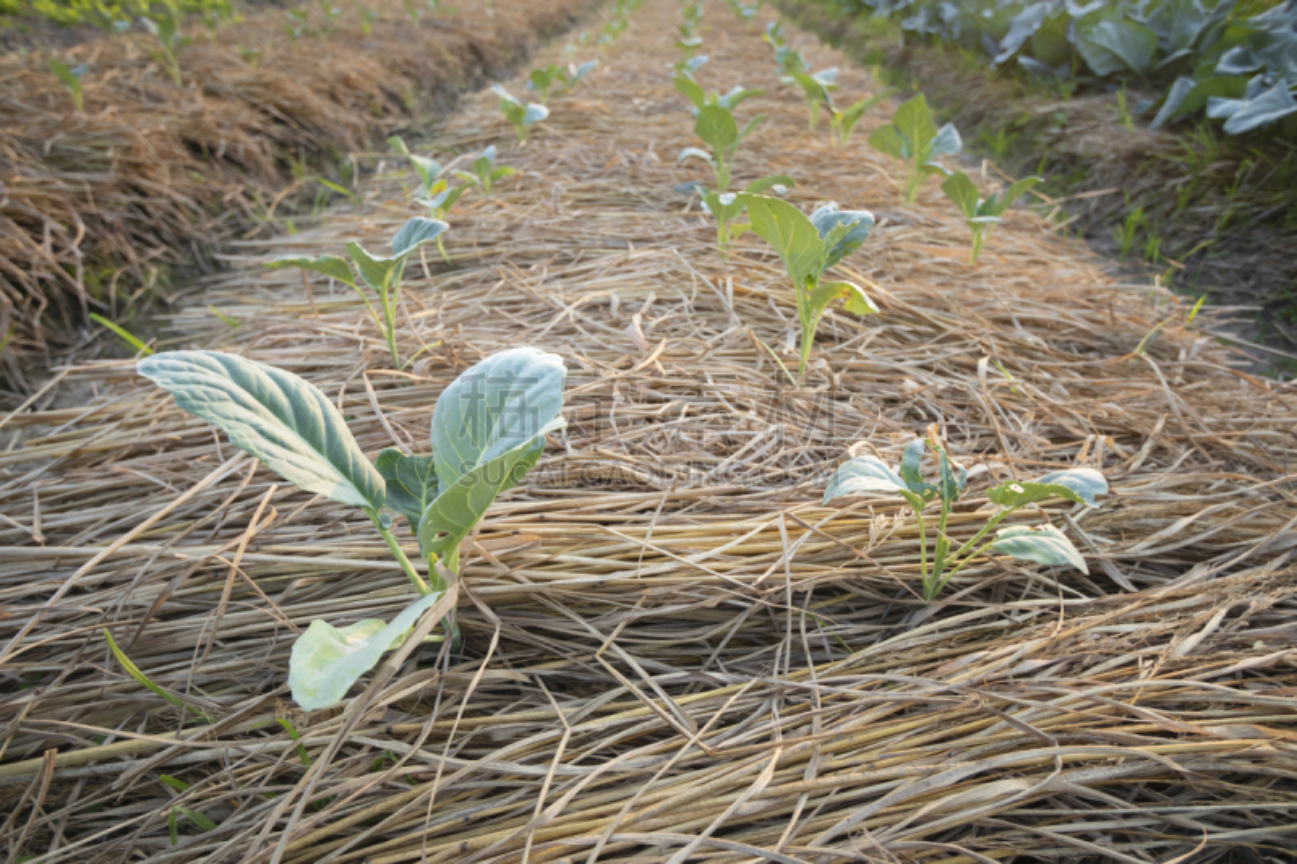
Depth estimate for the green leaf seen at (273, 420), please. In cm, please.
29.4 centimetres
the depth at the spot at pixel (169, 631), in cm?
35.6 centimetres
How far does the spot at pixel (579, 688) lie from the point of view of this shot, in cm?
34.1 centimetres
how far is the spot at pixel (579, 688) from the green leaf seen at (273, 420) in real life
In cm, please.
16.8 centimetres
Measure the straight-line distance from the spot at pixel (169, 631) to the spot at pixel (613, 696). In cm, please.
20.8 centimetres
What distance is the spot at pixel (613, 696) from the camera at, in cm?
32.8 centimetres
How far from the camera would you say the spot at pixel (1150, 728) is, in cm?
29.8 centimetres
